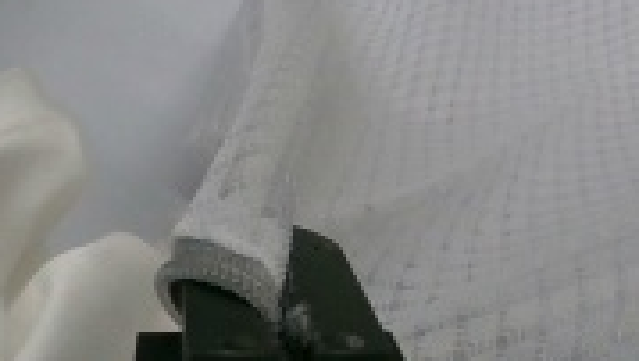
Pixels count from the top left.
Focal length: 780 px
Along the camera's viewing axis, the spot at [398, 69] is 287 millimeters out.
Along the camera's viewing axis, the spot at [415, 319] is 220 millimeters out.
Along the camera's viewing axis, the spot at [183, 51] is 299 millimeters out.
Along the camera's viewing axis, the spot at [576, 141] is 261 millimeters out.
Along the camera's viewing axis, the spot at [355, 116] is 271 millimeters out.
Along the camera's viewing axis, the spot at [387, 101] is 277 millimeters out.
